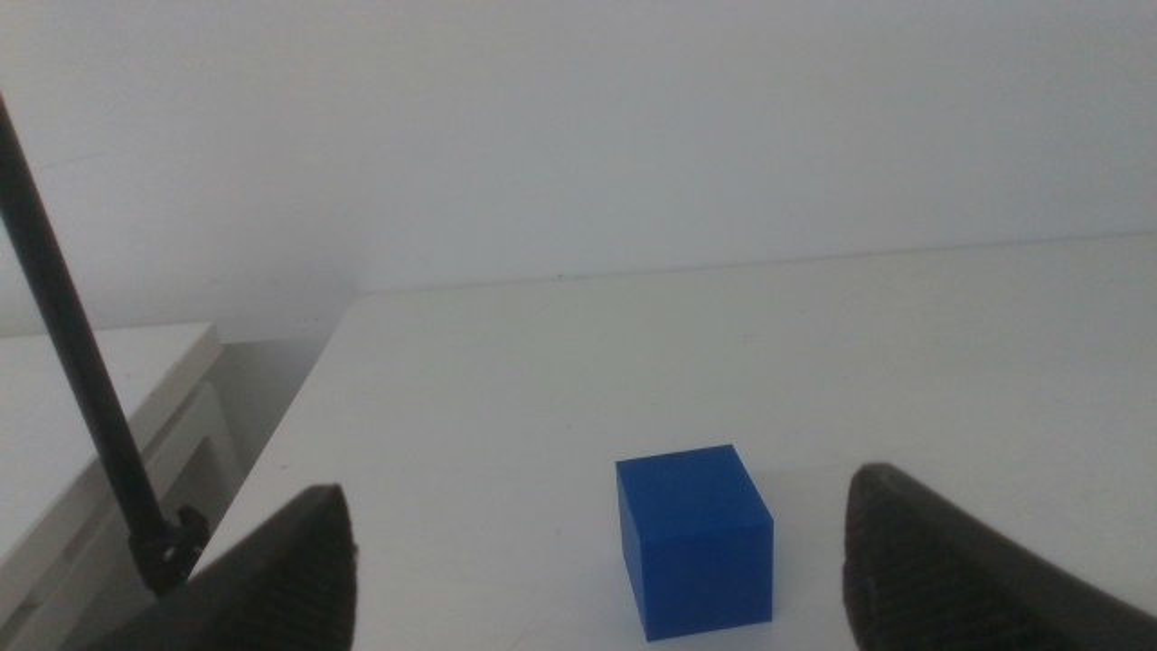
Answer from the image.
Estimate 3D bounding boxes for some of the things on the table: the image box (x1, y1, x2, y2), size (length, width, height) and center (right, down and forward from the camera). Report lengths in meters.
- blue cube: [616, 445, 774, 640], [0.052, 0.044, 0.056], [0.044, 0.089, 0.321] m

